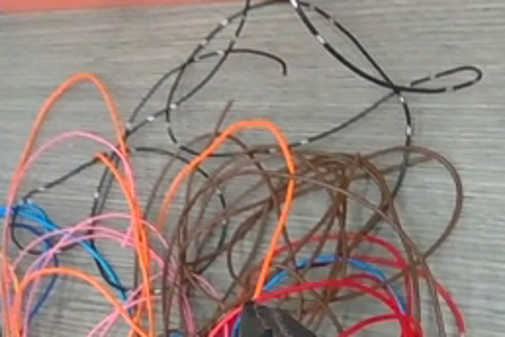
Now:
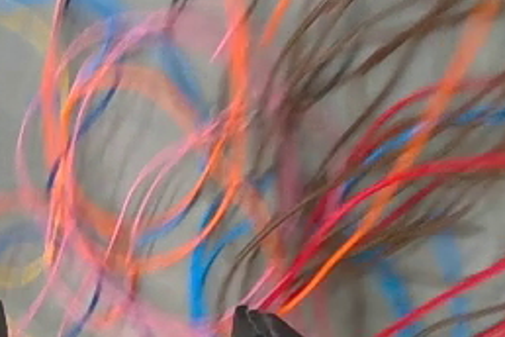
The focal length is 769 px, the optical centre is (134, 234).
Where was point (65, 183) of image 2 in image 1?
out of view
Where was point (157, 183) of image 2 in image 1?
out of view
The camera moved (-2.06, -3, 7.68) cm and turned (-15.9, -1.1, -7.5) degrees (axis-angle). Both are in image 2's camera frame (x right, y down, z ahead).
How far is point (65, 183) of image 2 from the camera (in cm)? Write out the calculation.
Match in image 1: out of view, so can't triangulate
Estimated depth ≈ 31.0 cm
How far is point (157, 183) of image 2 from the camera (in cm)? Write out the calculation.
Match in image 1: out of view, so can't triangulate
Estimated depth ≈ 29.1 cm
